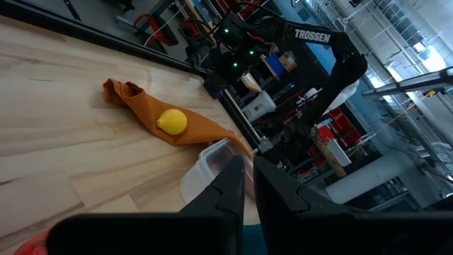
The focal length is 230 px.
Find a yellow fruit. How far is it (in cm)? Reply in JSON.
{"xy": [172, 121], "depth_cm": 37.5}
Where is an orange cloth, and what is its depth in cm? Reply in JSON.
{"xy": [124, 95], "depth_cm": 31.4}
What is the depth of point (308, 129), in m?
0.706
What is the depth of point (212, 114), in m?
0.656
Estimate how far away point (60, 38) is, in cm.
32.4
